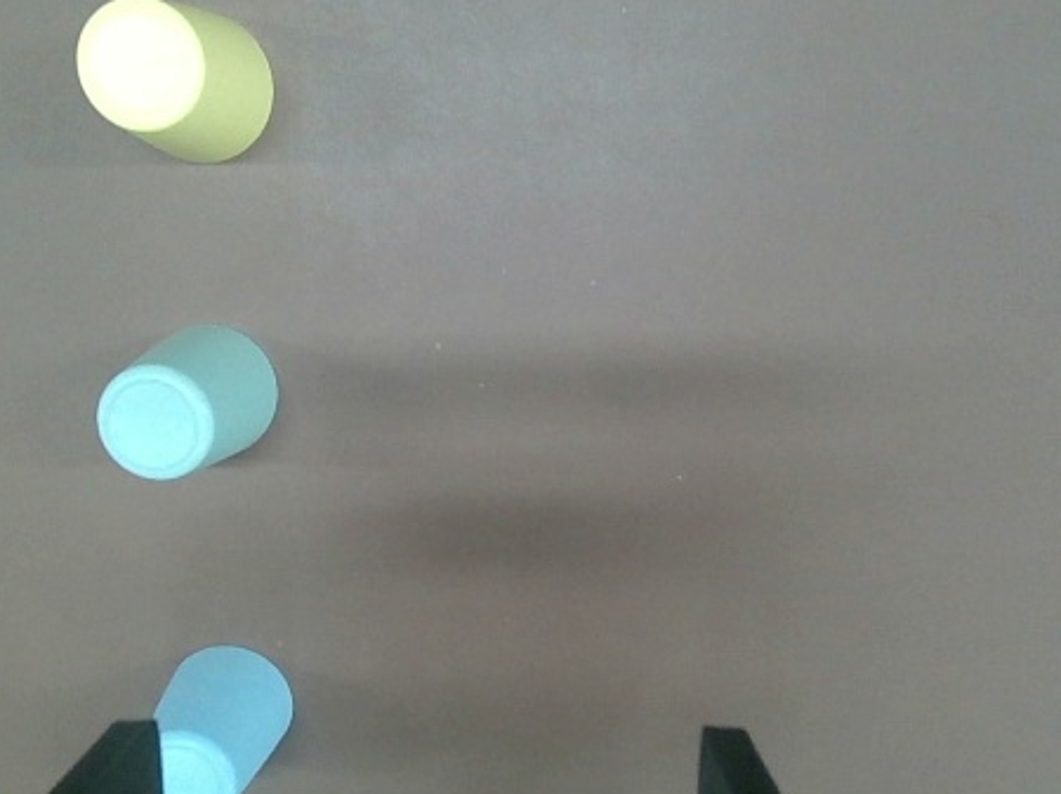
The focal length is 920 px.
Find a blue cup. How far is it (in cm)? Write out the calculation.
Pixel: (220, 731)
Opposite edges: (159, 703), (259, 770)
Size in the image = sqrt((259 - 159)^2 + (770 - 703)^2) = 120 px
Actual size: about 6.6 cm
Depth = focal length * actual size / size in the image = 920 * 6.6 / 120 = 50.6 cm
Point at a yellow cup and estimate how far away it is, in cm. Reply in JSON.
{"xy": [173, 76], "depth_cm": 38.8}
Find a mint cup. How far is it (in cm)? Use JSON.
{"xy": [187, 401], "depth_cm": 42.3}
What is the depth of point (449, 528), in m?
0.525
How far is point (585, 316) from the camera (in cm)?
49.7
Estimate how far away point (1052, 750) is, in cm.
55.0
